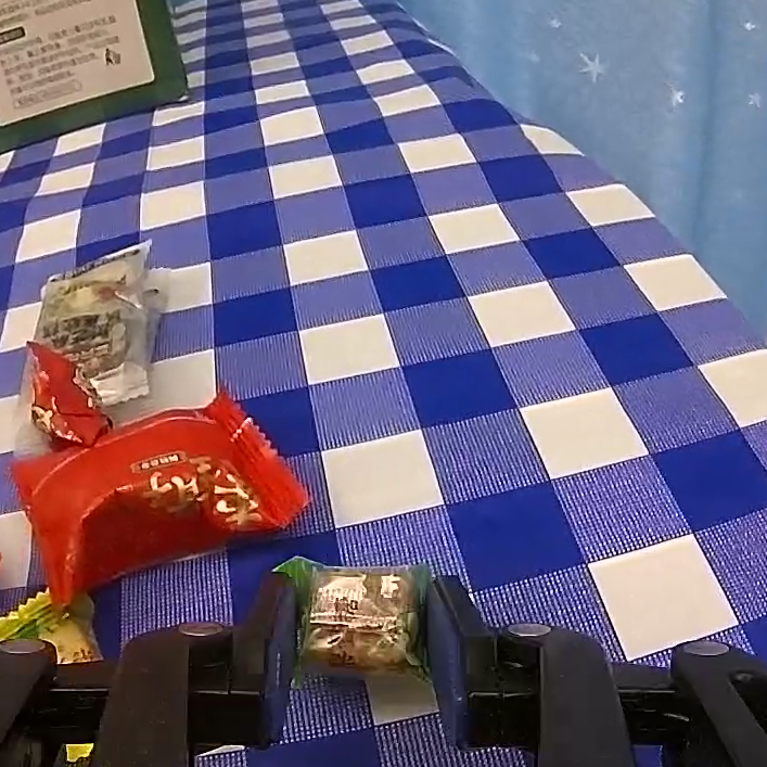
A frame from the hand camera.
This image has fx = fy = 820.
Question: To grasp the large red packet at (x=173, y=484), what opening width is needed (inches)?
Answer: 1.4 in

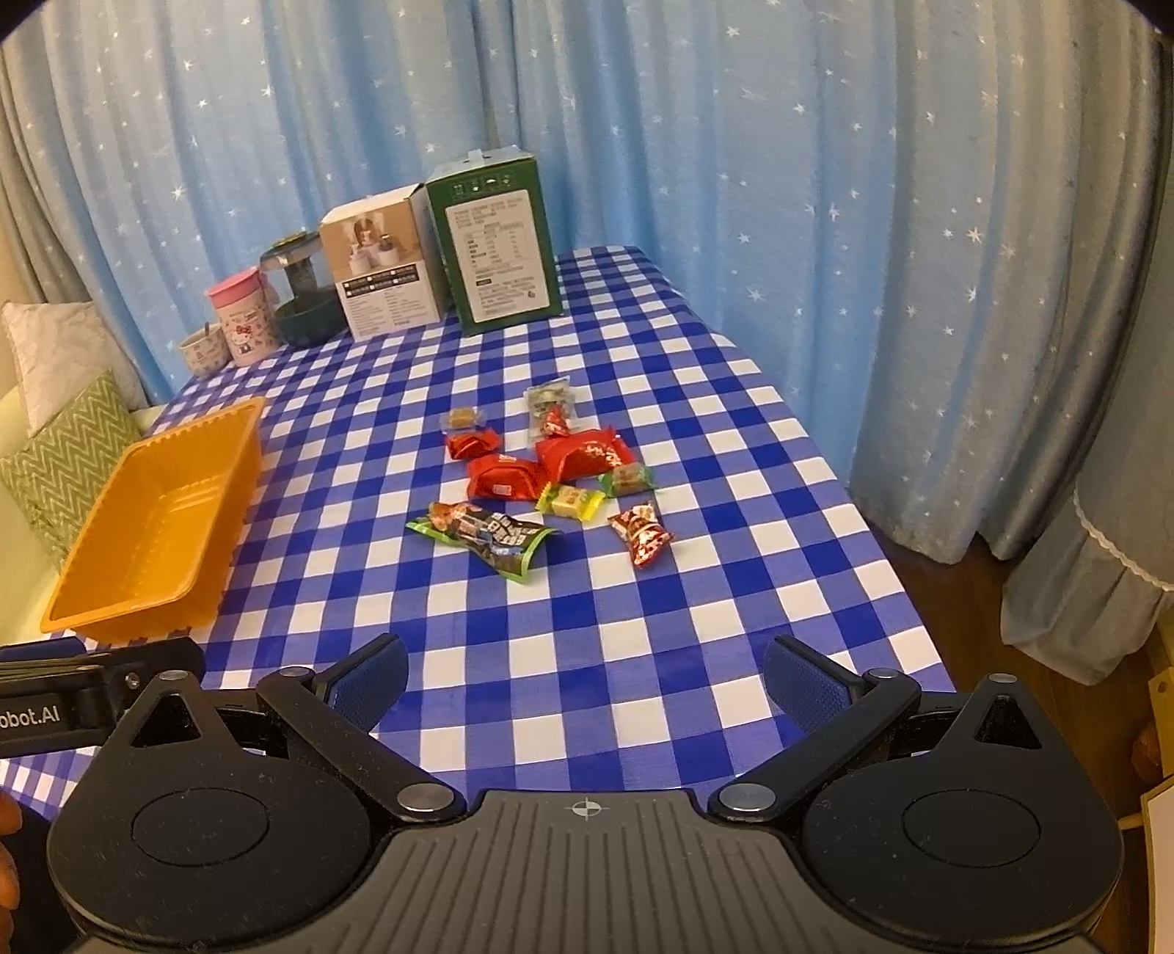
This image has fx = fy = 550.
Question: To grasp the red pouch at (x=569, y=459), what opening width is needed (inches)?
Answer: 1.4 in

